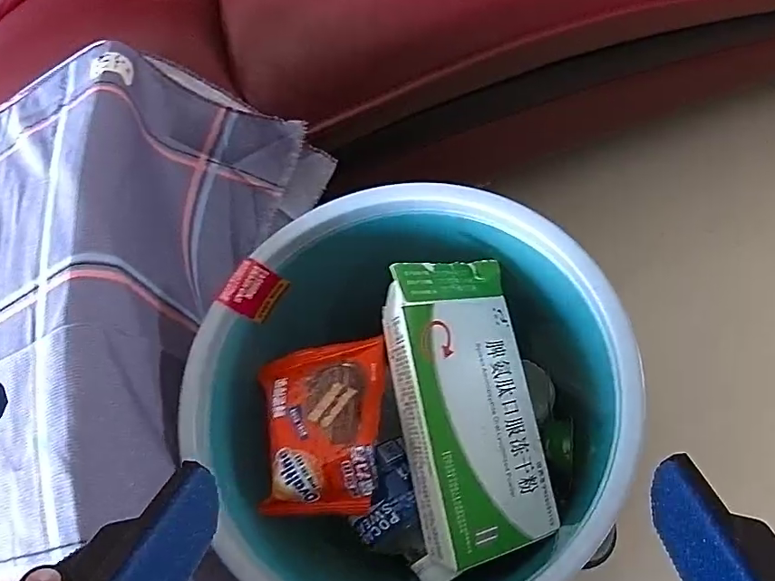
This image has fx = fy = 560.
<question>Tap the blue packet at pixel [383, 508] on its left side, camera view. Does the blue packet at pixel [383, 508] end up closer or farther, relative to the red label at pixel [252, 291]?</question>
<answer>farther</answer>
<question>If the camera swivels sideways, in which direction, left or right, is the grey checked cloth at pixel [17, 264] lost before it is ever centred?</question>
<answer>right</answer>
